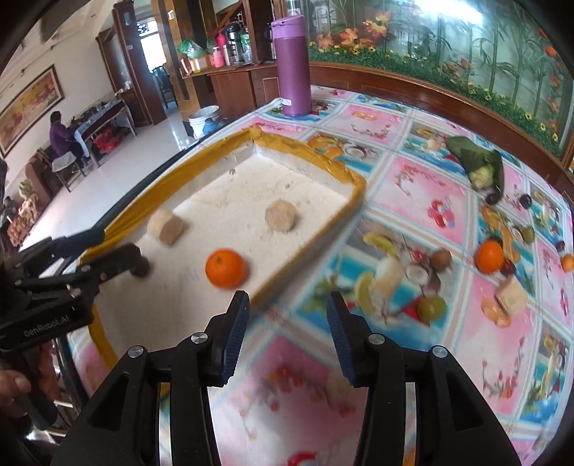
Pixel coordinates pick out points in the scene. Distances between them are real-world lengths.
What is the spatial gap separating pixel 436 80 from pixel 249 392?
4.358 ft

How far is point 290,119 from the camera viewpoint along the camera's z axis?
1.304 ft

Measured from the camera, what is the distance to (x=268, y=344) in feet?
0.526

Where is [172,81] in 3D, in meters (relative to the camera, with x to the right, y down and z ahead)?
(-1.170, -1.632, 1.614)

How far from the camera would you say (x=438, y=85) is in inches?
27.45

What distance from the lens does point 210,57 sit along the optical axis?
4.173 feet

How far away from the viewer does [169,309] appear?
182 millimetres

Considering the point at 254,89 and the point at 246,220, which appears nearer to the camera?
the point at 246,220

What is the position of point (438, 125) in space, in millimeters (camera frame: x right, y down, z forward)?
(313, -234, 326)

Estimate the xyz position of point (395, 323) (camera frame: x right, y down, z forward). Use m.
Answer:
(0.091, 0.070, 0.157)

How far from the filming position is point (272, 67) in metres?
1.083

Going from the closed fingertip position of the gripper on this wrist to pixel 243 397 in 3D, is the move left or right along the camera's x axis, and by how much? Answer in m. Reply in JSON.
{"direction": "left", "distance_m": 0.033}

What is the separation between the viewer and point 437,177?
25.7 cm

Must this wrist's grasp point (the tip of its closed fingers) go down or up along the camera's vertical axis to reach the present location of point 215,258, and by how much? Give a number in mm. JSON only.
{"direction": "up", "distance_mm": 20}

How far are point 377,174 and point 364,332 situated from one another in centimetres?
24.2

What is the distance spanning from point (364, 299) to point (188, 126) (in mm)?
2546

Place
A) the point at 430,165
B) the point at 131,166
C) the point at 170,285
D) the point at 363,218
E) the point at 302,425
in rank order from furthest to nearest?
the point at 131,166 > the point at 430,165 > the point at 363,218 > the point at 170,285 > the point at 302,425

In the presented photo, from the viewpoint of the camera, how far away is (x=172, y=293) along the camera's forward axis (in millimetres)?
192

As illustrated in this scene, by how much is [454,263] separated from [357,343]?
0.588 feet

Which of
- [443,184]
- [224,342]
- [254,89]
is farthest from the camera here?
[254,89]

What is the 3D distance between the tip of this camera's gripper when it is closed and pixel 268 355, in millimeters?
61

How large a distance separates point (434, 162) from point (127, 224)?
0.449m

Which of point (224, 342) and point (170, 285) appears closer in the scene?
point (224, 342)

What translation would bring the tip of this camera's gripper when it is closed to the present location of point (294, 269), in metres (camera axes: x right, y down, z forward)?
(0.006, -0.013, 0.043)

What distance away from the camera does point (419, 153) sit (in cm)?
29.6

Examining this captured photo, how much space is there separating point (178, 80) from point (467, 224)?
242.2 centimetres

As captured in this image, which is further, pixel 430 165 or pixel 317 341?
pixel 430 165
